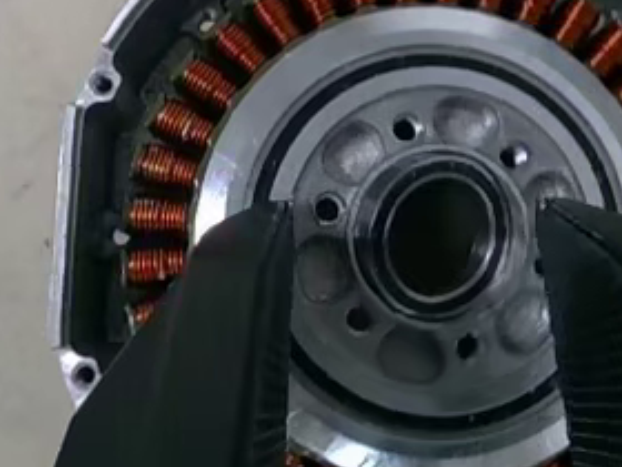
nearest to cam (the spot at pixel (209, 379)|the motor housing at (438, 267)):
the spot at pixel (209, 379)
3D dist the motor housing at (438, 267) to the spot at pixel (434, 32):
3.0cm
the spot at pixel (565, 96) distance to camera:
11.3cm
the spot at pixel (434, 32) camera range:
11.2cm
